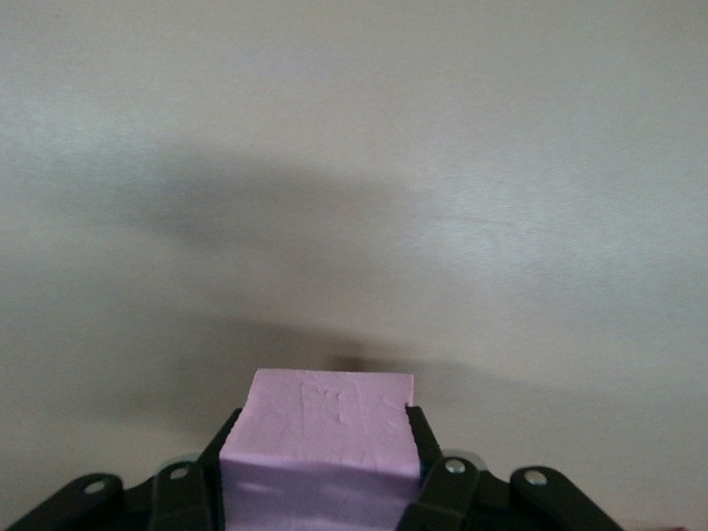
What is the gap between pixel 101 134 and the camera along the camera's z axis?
0.201 meters

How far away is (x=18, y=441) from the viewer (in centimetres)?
22.4

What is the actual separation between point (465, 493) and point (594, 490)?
6.42 inches

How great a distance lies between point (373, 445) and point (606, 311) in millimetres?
144

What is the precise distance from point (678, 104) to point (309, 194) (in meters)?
0.172

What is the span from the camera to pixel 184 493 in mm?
101

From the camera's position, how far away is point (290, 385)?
159 mm

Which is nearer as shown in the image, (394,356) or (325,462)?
(325,462)

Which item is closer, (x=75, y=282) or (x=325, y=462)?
(x=325, y=462)

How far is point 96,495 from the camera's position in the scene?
100 millimetres

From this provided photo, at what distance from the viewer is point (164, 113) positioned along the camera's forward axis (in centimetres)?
19.9

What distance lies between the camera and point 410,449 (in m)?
0.124

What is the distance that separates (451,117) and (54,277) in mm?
208

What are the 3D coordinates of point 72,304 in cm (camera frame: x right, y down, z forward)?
(-14.3, 1.9, 21.3)

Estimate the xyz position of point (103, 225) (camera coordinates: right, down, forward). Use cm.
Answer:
(-12.3, -2.1, 20.7)

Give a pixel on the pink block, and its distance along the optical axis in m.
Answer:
(328, 449), 0.122 m

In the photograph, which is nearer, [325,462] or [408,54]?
[325,462]

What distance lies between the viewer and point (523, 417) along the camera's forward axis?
8.41 inches
